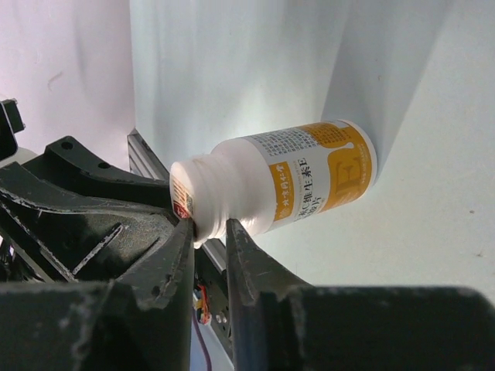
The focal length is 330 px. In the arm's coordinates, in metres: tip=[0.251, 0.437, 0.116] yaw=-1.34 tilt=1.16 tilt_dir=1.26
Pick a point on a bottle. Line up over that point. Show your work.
Bottle: pixel (277, 175)
Going straight down, the gripper lands at: (214, 224)
Error right in the picture ≈ 0.001 m
Error up in the picture ≈ 0.018 m
Picture right, in the arm's axes = (cos(yaw), sin(yaw)) = (cos(-1.34), sin(-1.34)) = (0.229, -0.973)
Picture up, in the arm's axes = (-sin(yaw), cos(yaw)) = (0.973, 0.229)
Move = error right · picture right + error up · picture up = 0.001 · (0.229, -0.973) + 0.018 · (0.973, 0.229) = (0.018, 0.003) m
Goal = tip + move = (0.251, 0.437) + (0.018, 0.003) = (0.269, 0.440) m
Length of the move = √(0.018² + 0.003²) = 0.018 m
Lined up to begin with (within 0.02 m)? 0.018 < 0.02, so yes
